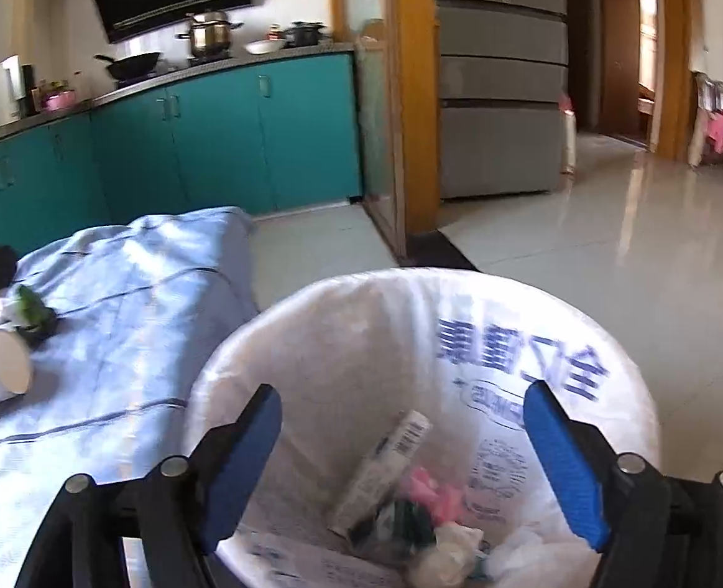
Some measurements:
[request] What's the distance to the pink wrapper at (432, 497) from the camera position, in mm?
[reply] approximately 325 millimetres
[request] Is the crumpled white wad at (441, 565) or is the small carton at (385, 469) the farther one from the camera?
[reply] the small carton
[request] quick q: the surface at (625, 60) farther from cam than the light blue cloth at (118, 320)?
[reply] yes
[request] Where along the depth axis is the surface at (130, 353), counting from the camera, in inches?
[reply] approximately 9.8 inches
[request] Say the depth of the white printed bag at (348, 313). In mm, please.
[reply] approximately 331 millimetres
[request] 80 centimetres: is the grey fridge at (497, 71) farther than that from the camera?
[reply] yes
